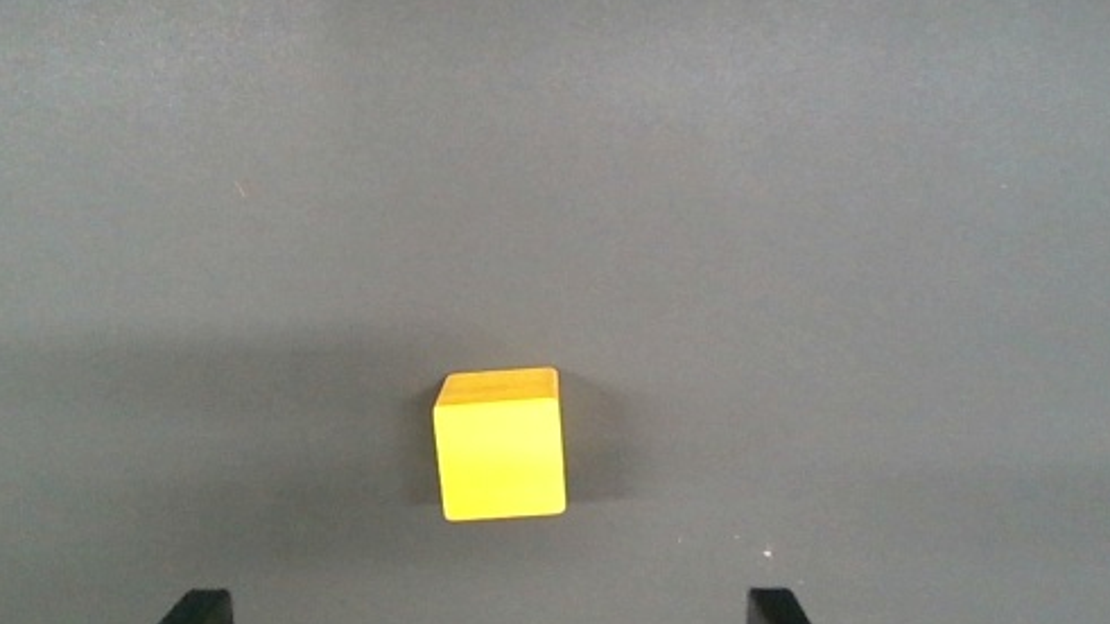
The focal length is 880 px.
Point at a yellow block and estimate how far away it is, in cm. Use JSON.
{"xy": [496, 419], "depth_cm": 35.1}
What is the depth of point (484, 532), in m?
0.413
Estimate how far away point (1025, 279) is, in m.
0.387
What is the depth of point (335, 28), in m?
0.367
